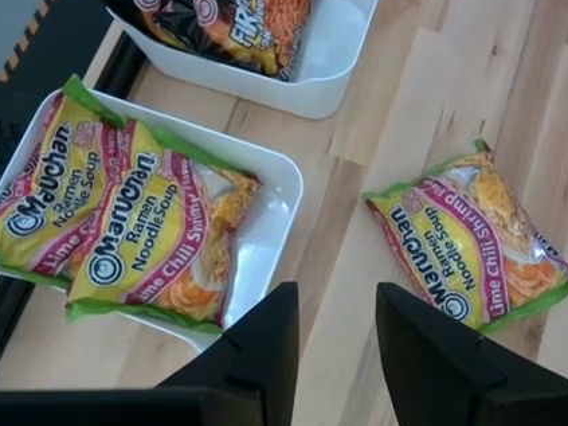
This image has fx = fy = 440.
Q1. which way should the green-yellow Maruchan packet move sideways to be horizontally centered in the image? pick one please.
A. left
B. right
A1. A

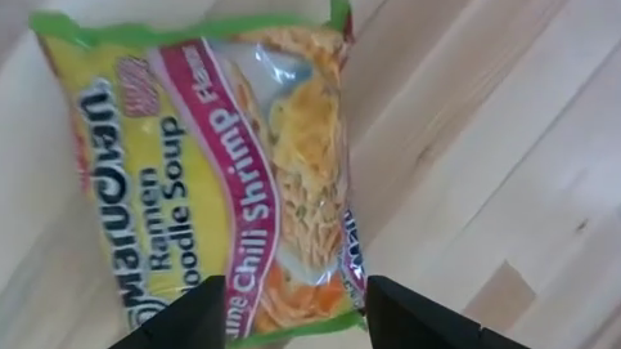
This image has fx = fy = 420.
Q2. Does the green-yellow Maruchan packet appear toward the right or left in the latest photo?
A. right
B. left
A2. B

